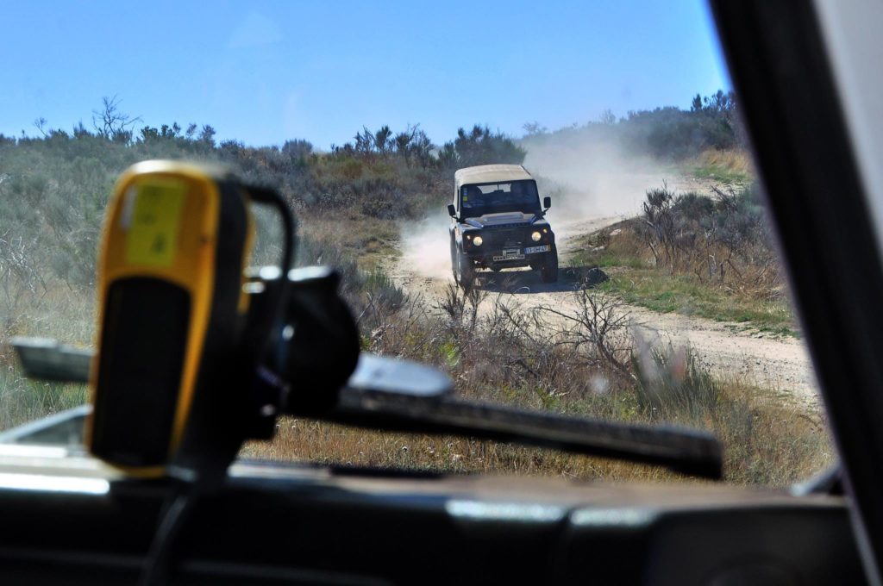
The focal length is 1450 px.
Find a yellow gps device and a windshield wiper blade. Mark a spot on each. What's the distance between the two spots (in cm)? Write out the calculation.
Yellow gps device: at (171, 314), depth ≈ 77.6 cm
Windshield wiper blade: at (441, 412), depth ≈ 80.0 cm
Gap across the image ≈ 15.4 cm
Depth gap = 80.0 − 77.6 = 2.4 cm
Straight-line distance = √(gap across the image² + depth gap²) = √(15.4² + 2.4²) = 15.6 cm
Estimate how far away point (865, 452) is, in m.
0.734
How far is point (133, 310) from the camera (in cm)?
77.8
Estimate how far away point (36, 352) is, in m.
0.803
